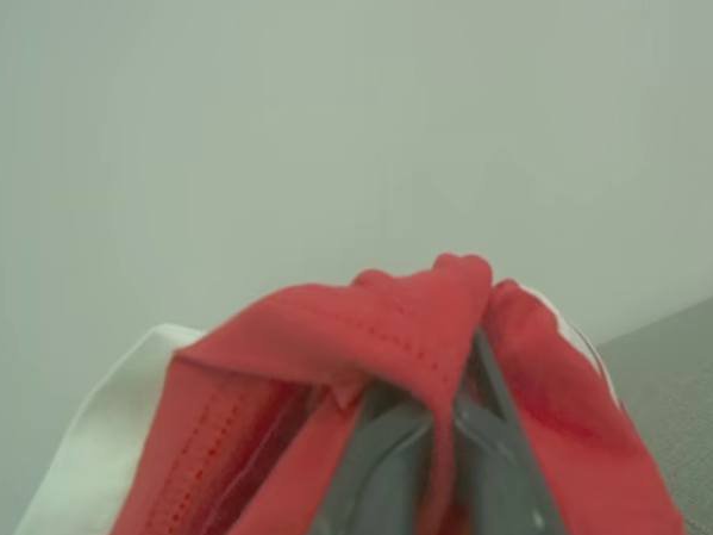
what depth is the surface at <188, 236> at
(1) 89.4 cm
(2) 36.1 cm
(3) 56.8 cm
3
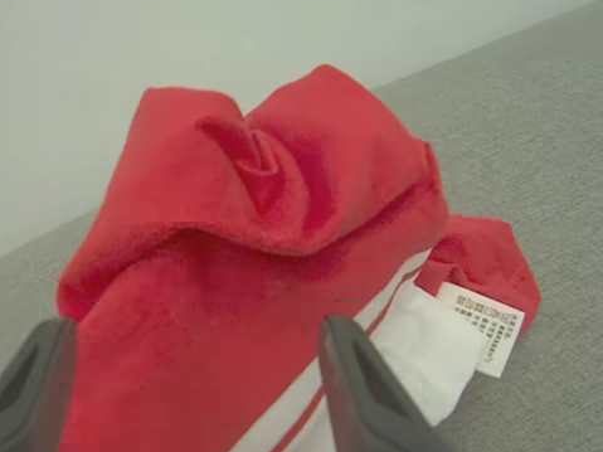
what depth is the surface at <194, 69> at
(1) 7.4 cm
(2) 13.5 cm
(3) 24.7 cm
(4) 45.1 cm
4
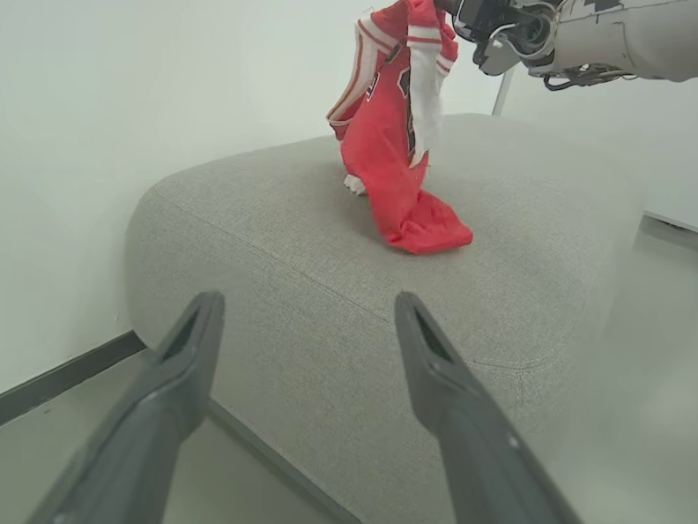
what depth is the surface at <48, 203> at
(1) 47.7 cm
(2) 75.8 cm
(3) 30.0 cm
1
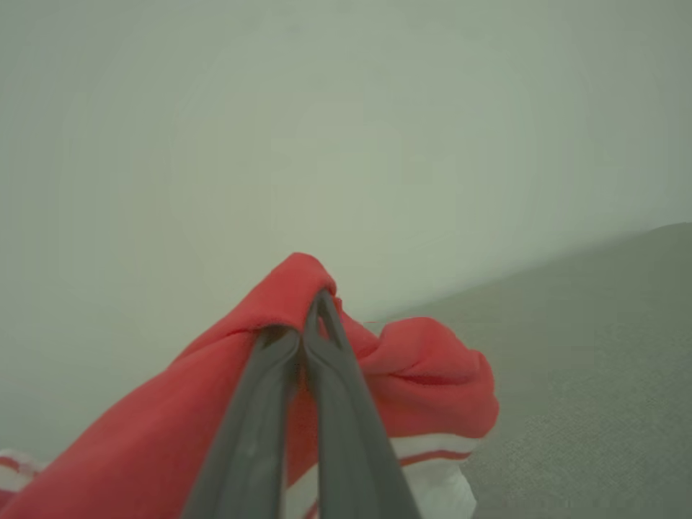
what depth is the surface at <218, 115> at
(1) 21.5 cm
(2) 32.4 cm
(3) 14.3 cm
2
